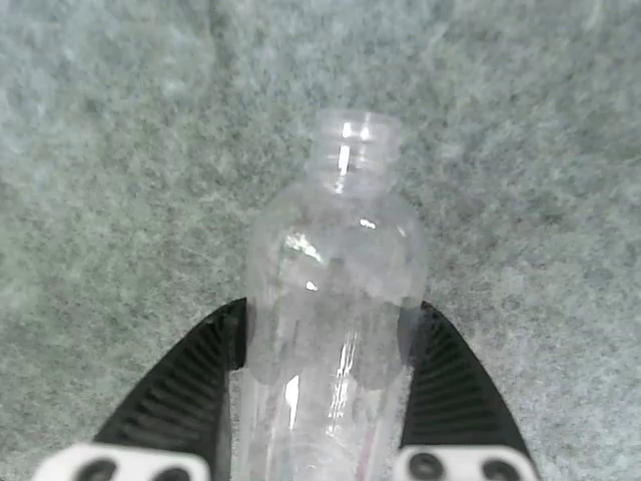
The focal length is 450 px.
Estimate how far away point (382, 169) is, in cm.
11.1
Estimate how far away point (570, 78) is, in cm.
10.4
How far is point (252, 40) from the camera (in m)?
0.103
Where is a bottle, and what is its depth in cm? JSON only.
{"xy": [337, 266], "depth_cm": 11.8}
